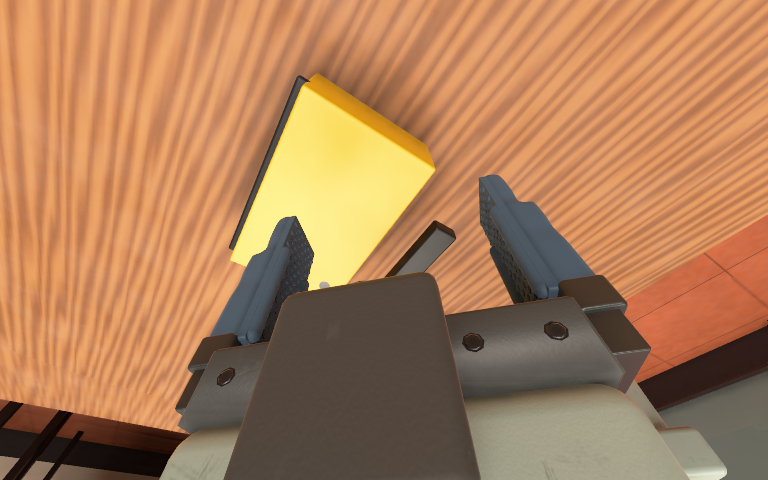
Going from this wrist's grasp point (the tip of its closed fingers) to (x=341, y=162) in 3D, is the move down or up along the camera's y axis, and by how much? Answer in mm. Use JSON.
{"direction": "up", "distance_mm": 41}

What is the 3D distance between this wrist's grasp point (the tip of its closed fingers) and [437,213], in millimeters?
136

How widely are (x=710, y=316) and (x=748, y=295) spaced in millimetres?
195

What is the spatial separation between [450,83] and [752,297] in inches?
94.64

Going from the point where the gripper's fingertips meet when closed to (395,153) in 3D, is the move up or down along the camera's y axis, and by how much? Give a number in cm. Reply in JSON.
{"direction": "up", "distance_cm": 4.6}

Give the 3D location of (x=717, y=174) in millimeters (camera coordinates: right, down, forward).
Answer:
(300, -59, 263)

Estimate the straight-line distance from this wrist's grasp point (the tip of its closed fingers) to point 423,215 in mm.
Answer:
132

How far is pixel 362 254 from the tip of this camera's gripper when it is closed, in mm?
96

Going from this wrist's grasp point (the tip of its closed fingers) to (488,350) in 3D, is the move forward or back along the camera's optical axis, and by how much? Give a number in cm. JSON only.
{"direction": "back", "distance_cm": 9.4}

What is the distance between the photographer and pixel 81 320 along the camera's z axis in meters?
0.373

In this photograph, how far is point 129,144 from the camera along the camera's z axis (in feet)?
0.785

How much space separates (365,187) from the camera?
210 mm

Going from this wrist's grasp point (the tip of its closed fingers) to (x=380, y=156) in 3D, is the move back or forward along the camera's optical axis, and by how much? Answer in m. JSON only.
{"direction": "forward", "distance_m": 0.039}

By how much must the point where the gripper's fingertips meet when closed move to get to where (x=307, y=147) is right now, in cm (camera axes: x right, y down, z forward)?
(-5.3, -4.9, 3.5)

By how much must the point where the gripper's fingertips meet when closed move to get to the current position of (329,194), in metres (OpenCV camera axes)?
(-0.043, -0.022, 0.056)

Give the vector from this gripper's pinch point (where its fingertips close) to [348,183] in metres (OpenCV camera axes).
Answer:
(-0.028, -0.029, 0.051)

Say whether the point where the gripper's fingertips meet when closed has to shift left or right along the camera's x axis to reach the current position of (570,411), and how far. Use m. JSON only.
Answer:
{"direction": "right", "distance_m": 0.030}

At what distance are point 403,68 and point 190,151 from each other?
185 mm

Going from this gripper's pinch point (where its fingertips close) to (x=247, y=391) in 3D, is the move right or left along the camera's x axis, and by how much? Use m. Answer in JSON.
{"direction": "left", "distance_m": 0.035}

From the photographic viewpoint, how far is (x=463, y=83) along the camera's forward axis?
21.6cm
